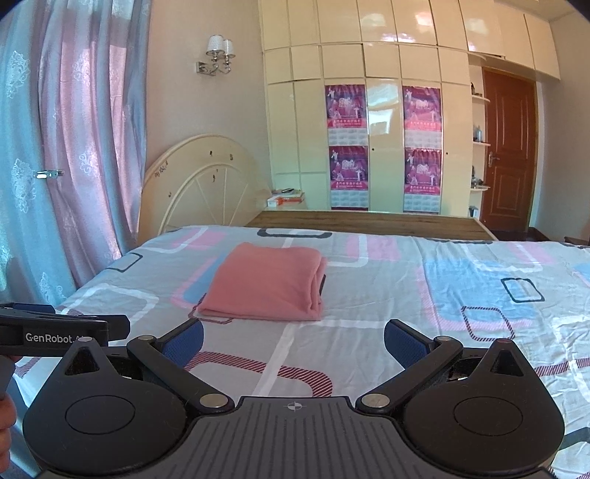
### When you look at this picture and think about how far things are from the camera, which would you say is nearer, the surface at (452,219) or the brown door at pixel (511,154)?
The surface at (452,219).

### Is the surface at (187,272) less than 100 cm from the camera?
Yes.

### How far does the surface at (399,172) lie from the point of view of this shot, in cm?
250.6 cm.

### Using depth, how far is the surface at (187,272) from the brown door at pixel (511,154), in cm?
364.2 cm.

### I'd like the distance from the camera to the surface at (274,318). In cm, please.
52.0 cm.

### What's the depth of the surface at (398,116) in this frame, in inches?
89.5 in.

